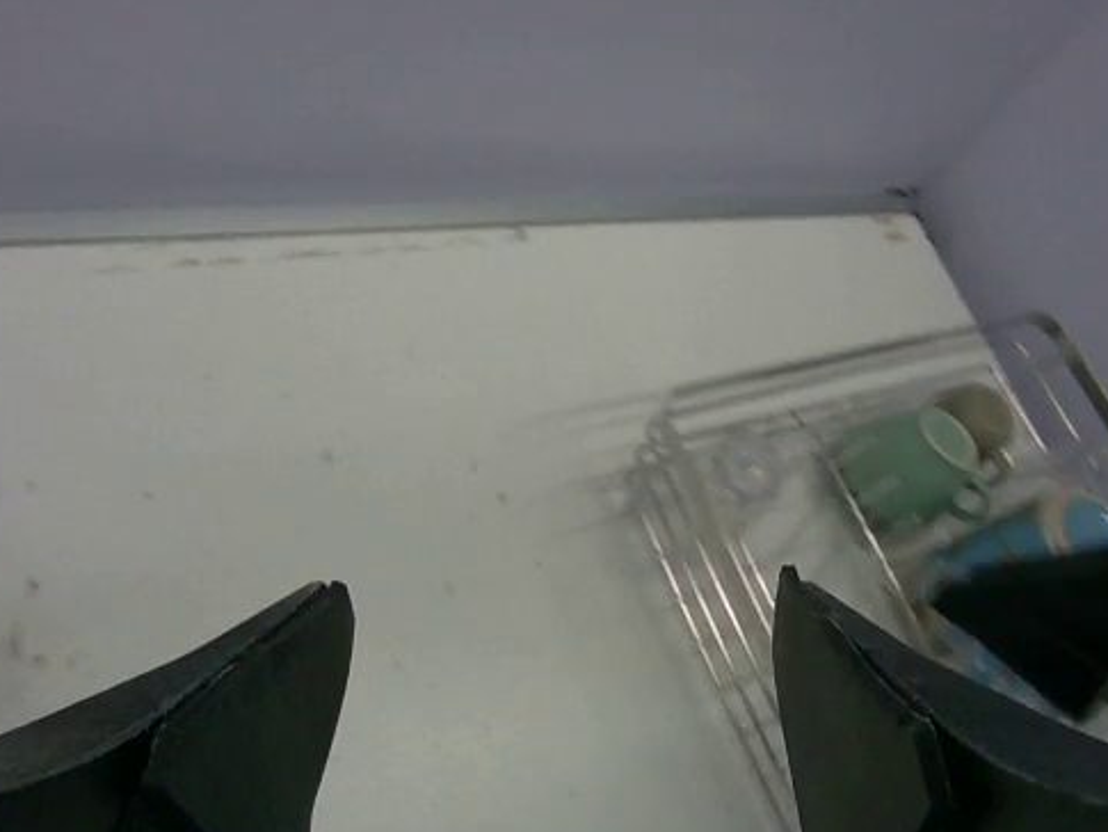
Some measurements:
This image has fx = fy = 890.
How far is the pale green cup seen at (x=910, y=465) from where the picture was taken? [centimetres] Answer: 61.7
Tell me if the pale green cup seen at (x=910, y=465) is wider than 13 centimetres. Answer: No
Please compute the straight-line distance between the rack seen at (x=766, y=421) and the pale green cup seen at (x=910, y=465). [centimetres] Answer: 11.1
